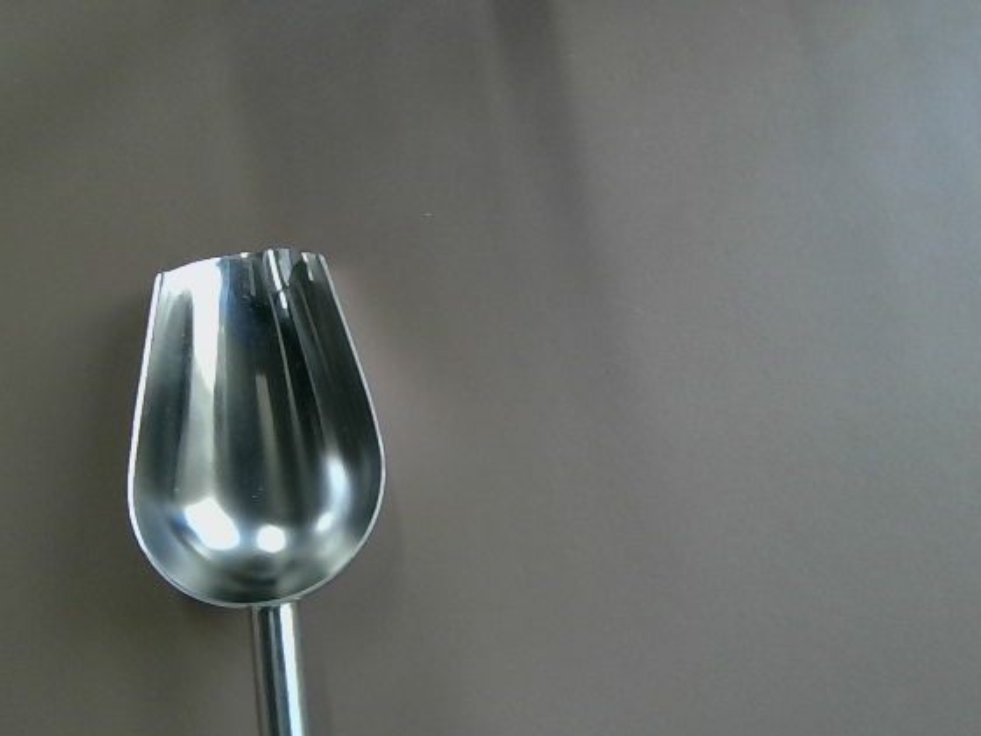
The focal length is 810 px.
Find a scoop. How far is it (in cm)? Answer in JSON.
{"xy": [254, 463], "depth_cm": 32.1}
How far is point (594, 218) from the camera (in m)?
0.34
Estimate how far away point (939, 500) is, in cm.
32.6
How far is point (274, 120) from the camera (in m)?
0.35
